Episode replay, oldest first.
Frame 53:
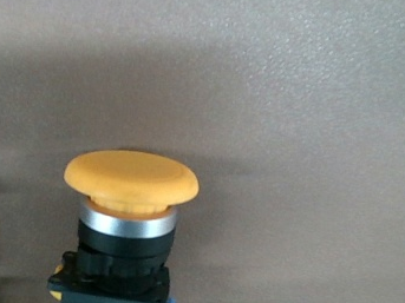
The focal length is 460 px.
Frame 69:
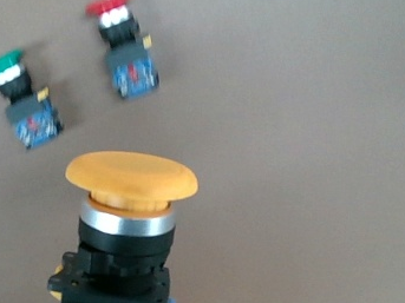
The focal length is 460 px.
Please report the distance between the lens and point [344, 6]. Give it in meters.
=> 0.394
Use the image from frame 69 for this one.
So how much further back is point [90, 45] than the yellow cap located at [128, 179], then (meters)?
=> 0.257
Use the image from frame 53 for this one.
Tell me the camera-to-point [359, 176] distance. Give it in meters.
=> 0.161
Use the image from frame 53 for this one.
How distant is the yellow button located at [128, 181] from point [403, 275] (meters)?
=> 0.106
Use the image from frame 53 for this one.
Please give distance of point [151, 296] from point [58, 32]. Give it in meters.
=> 0.088
